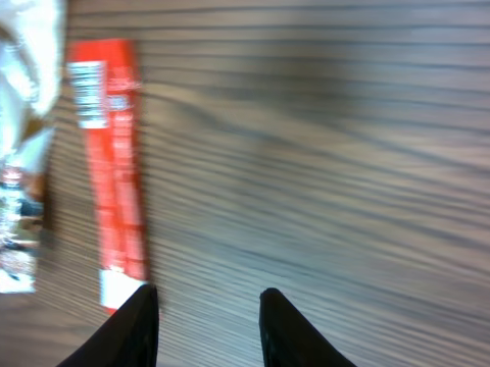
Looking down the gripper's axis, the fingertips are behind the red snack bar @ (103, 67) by 95 millimetres.
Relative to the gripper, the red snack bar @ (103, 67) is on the left.
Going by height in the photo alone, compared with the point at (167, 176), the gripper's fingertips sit lower.
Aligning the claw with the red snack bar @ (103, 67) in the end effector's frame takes 53 millimetres left and 55 millimetres up.
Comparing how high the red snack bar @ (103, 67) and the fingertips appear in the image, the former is higher.
